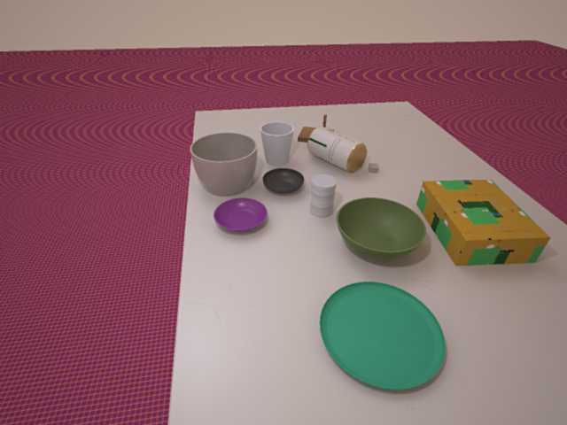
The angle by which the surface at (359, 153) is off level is 89°.
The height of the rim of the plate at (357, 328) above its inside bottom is 0.3 inches.
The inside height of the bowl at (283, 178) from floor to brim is 0.8 inches.
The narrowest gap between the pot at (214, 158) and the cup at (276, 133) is 1.7 inches.
